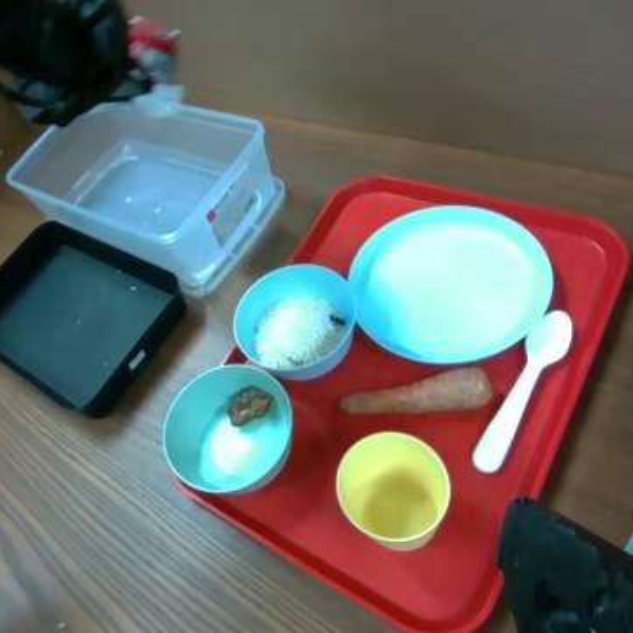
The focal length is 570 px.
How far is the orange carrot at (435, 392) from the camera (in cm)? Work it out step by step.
Actual size ≈ 12.6 cm
Edge pixels: (340, 406), (489, 385)
Size in pixels = sqrt((489 - 340)^2 + (406 - 385)^2) = 150 px
Distance from the camera = focal length * actual size / size in pixels = 570 * 12.6 / 150 = 47.9 cm
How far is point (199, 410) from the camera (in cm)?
54.4
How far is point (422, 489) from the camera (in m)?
0.43
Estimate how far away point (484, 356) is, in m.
0.50
